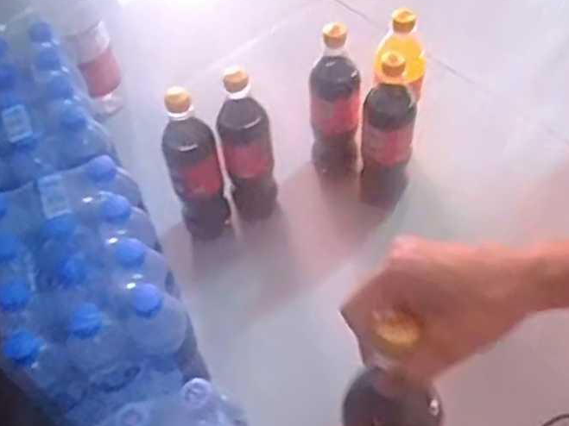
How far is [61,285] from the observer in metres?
0.719

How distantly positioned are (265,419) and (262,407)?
0.053ft

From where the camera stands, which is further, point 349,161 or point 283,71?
point 283,71

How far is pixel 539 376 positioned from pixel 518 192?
1.735ft

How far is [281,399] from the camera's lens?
35.33 inches

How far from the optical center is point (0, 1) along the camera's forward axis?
0.981 metres

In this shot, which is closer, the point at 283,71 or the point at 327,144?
the point at 327,144

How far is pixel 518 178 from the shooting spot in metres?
1.244

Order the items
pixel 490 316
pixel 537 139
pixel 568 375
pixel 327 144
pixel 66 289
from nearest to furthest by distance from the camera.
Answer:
1. pixel 490 316
2. pixel 66 289
3. pixel 568 375
4. pixel 327 144
5. pixel 537 139

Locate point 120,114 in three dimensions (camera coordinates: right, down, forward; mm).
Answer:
(-293, -177, 1226)

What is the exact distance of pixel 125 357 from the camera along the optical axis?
2.320 feet

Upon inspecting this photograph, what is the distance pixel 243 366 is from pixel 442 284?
1.827ft

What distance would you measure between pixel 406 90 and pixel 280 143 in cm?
67.6

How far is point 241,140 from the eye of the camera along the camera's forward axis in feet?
2.889

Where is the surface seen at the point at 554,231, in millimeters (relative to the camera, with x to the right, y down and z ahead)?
(501, 34, 1275)

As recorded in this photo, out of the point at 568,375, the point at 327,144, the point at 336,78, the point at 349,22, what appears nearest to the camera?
the point at 568,375

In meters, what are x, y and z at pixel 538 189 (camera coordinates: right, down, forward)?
(0.461, -0.043, 1.249)

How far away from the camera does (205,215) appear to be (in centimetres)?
97.3

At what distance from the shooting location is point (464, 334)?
1.356 feet

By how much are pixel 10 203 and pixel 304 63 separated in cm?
77.0

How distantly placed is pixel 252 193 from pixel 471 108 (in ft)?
1.464

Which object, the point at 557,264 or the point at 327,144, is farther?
the point at 327,144

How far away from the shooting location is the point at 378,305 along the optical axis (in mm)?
437
